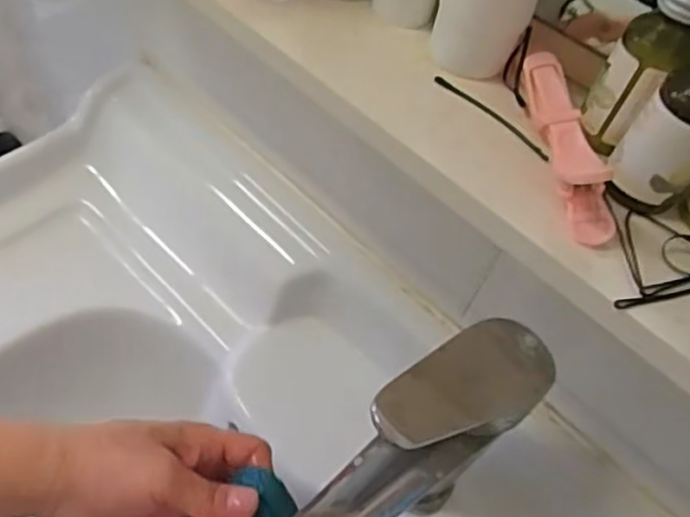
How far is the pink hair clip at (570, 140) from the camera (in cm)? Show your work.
Edges: (536, 52), (605, 246)
Physical size ≈ 7.9 cm
Size in pixels = √((605 − 536)² + (246 − 52)²) = 206 px
Focal length ≈ 690 px
Depth = focal length × physical size ÷ size in pixels = 690 × 7.9 ÷ 206 = 26.5 cm
